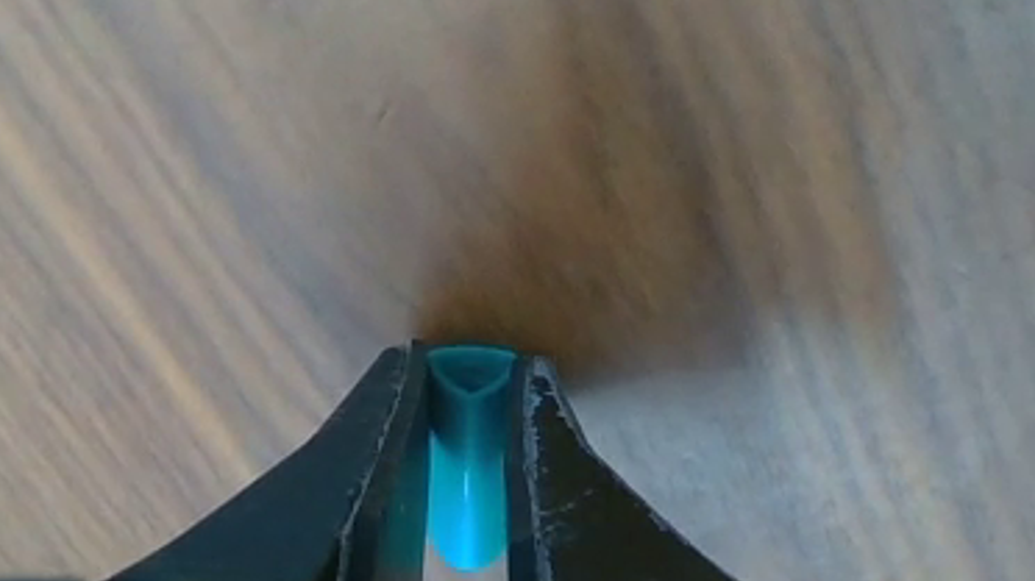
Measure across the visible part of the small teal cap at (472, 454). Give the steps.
Real size ~ 3.0 cm
Opposite edges: (472, 346), (472, 571)
Apparent size = 571 - 346 = 225 px
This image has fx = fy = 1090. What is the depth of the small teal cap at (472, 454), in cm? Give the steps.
Depth = focal length * real size / apparent size = 1090 * 3.0 / 225 = 14.5 cm
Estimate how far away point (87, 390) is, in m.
0.167
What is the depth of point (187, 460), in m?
0.169
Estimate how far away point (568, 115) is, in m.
0.134
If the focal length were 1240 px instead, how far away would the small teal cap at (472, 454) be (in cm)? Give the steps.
Depth = focal length * real size / apparent size = 1240 * 3.0 / 225 = 16.5 cm
